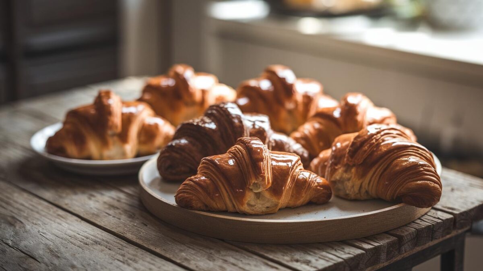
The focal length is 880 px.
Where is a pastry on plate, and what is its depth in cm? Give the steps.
Pixel: (251, 182)
Endpoints: (182, 183), (325, 181)
Size in the image = √((325 − 182)² + (183 − 181)²) = 143 px
Actual size ≈ 13.5 cm
Distance = focal length × actual size ÷ size in the image = 880 × 13.5 ÷ 143 = 83.1 cm
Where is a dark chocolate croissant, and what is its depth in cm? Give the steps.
Pixel: (218, 140)
Endpoints: (160, 153), (289, 137)
Size in the image = √((289 − 160)² + (153 − 137)²) = 130 px
Actual size ≈ 13.3 cm
Distance = focal length × actual size ÷ size in the image = 880 × 13.3 ÷ 130 = 90.0 cm
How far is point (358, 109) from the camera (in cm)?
94.7
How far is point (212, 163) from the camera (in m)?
0.826
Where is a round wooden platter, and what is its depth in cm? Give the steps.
Pixel: (281, 222)
Endpoints: (146, 207), (429, 209)
Size in the image = √((429 − 146)² + (209 − 207)²) = 283 px
Actual size ≈ 26.4 cm
Distance = focal length × actual size ÷ size in the image = 880 × 26.4 ÷ 283 = 82.1 cm
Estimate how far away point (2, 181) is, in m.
0.961
